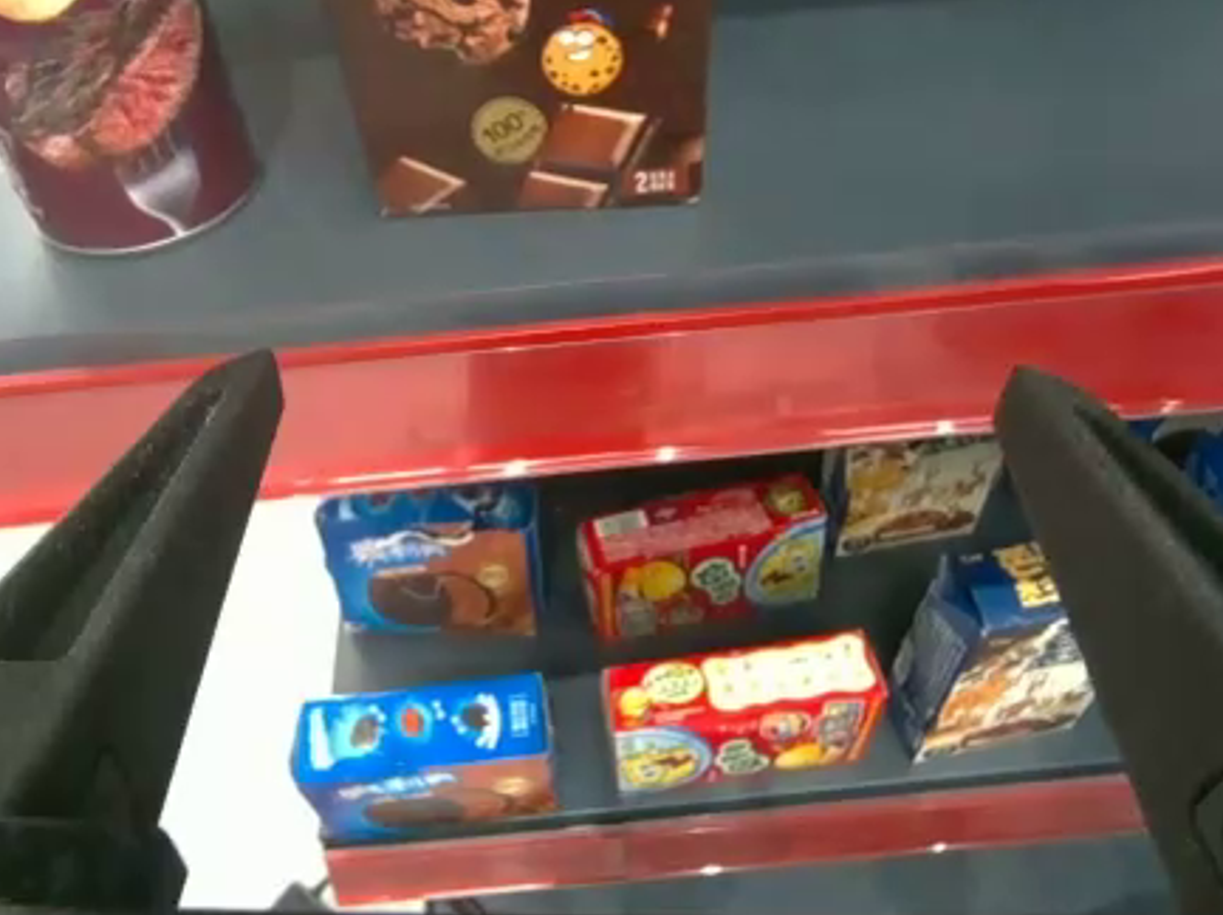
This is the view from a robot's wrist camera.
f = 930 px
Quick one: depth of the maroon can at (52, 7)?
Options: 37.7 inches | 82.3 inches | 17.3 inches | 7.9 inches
7.9 inches
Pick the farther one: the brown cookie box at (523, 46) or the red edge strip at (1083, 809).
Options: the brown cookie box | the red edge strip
the red edge strip
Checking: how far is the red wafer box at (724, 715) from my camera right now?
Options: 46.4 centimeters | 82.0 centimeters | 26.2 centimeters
46.4 centimeters
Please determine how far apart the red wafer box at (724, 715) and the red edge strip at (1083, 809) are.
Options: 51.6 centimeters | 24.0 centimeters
24.0 centimeters
